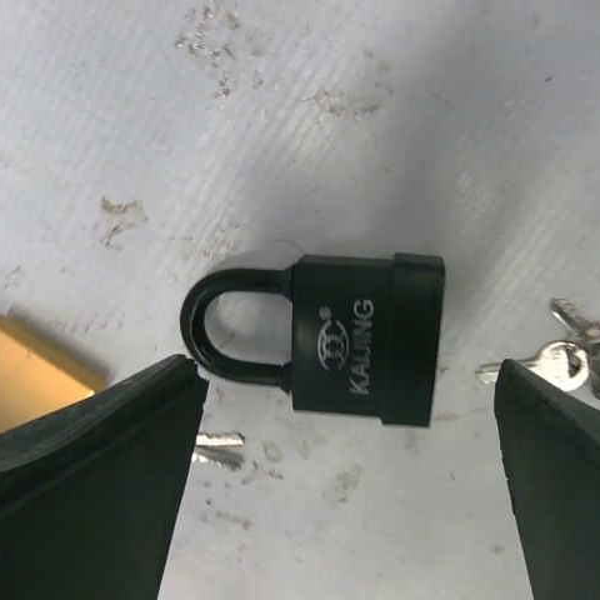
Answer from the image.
When pixel columns are numbered from the right, which object has the smaller column index, the black padlock or the key @ x=558, y=363? -> the key
If objects are stored in an array ordered by image column, with index 0 at the left, which gets the last index: the black padlock or the key @ x=558, y=363? -> the key
